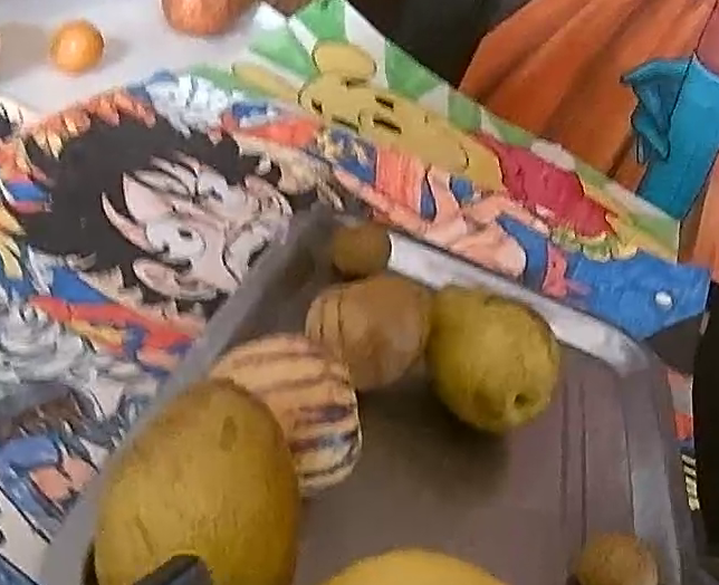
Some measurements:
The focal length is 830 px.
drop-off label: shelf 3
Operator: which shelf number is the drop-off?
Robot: shelf 3
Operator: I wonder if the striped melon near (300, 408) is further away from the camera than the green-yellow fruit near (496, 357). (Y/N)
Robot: N
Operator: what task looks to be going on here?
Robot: handling fruit in a tray
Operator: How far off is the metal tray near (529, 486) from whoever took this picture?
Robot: 0.314 m
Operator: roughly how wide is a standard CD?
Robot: about 12 cm
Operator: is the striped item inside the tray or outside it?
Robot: inside the tray
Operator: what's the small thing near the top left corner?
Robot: It's a small round orange fruit.
